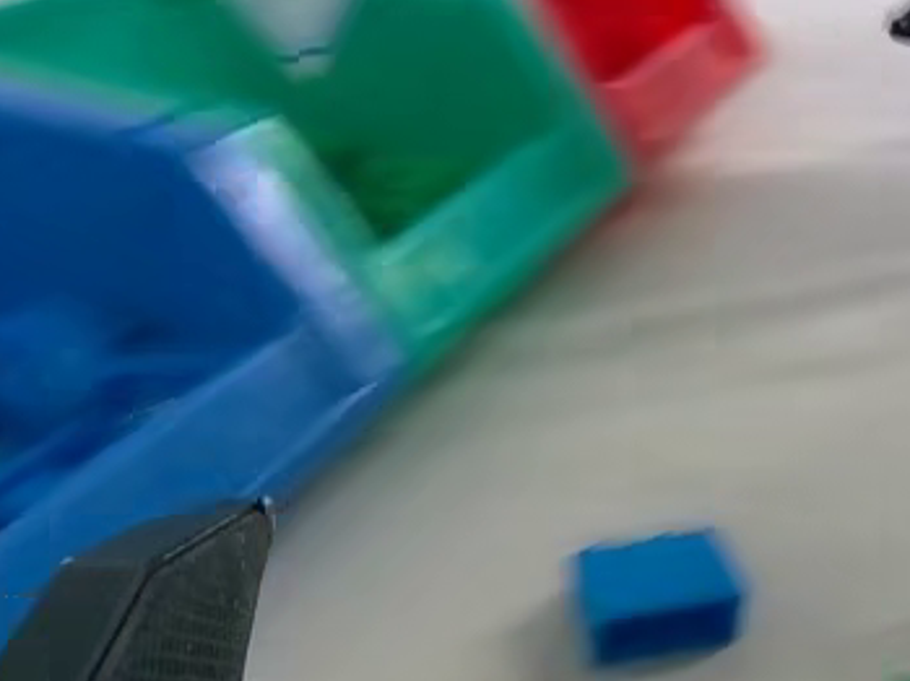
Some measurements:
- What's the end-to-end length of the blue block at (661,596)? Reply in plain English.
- I'd guess 3.2 cm.
